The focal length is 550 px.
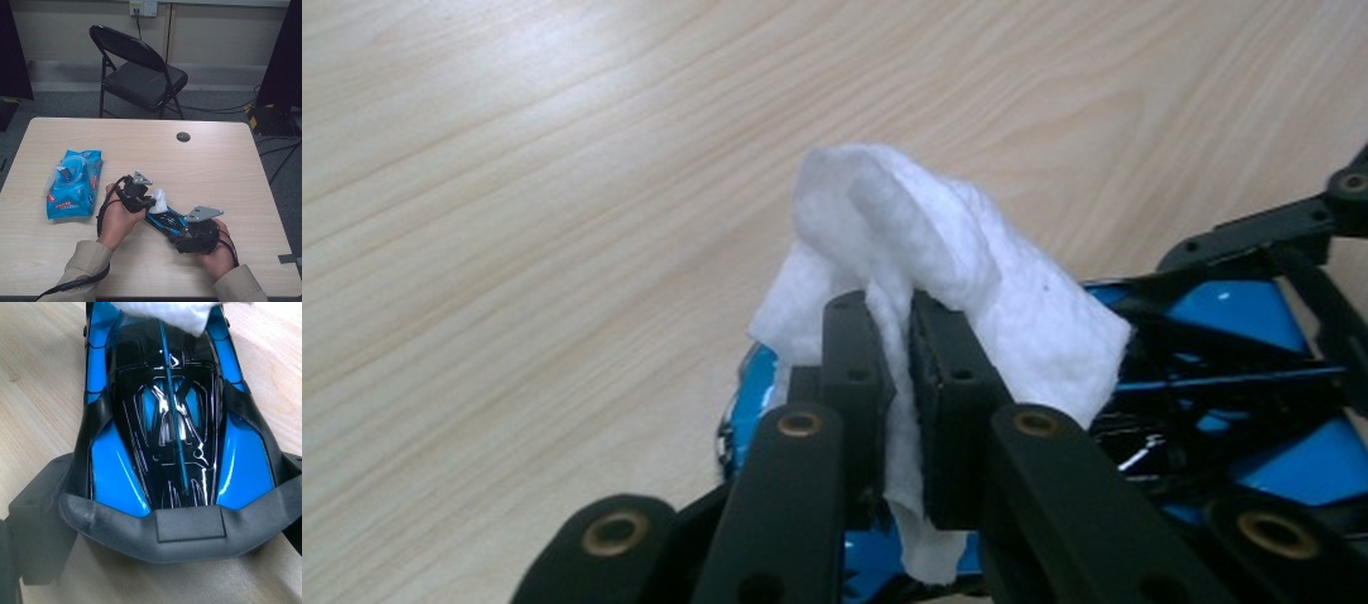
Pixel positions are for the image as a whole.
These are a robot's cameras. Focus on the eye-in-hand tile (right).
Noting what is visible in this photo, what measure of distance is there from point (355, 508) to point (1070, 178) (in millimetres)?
213

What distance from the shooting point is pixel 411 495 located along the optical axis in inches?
4.66

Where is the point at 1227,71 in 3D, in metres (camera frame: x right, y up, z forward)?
(0.161, 0.094, 0.222)

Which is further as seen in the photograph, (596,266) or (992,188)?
(992,188)

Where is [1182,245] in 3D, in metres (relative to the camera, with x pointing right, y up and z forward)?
(0.094, 0.015, 0.147)

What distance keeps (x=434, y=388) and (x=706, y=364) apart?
2.51 inches

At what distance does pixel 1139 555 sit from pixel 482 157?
0.604 ft

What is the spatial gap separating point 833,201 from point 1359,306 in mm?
186

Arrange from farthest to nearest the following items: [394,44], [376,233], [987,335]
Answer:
[394,44], [376,233], [987,335]

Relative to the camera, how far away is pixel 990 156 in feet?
0.61

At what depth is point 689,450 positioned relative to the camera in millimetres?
130

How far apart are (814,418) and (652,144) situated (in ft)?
0.43

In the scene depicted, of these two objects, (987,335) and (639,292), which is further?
(639,292)

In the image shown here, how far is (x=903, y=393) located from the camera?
0.09 metres

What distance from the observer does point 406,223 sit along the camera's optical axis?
0.15 meters

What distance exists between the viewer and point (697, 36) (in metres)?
0.19

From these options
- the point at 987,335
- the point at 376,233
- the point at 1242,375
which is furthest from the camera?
the point at 376,233

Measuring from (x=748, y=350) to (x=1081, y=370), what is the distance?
8.2 centimetres

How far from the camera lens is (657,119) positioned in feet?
0.57

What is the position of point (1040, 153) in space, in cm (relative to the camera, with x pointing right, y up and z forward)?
(7.1, 5.1, 18.8)

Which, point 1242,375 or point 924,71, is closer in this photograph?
point 1242,375

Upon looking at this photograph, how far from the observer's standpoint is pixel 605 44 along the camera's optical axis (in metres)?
0.19

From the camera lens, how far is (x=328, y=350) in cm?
13.0
